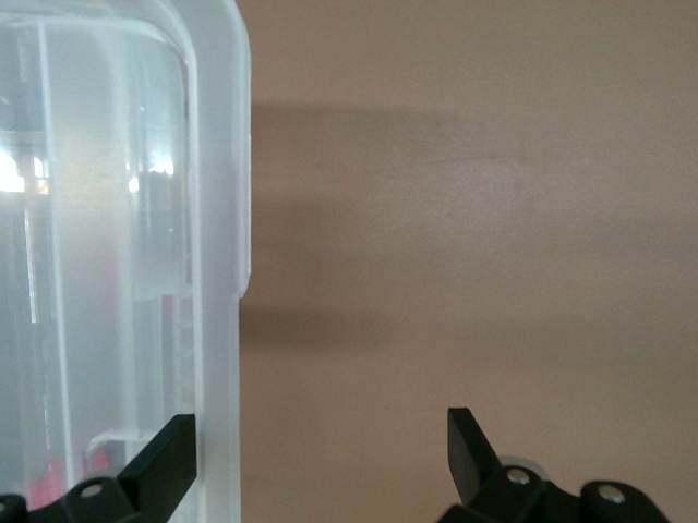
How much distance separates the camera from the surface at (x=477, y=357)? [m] 0.325 m.
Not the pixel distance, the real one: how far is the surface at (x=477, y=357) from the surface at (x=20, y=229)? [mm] roughly 309 mm
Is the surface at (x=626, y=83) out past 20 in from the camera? No
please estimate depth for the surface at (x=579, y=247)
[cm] I'd say 31.5 cm.
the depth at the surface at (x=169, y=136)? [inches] Somewhere near 9.1 in.
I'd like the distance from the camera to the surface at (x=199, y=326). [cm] Estimated at 14.1 cm.
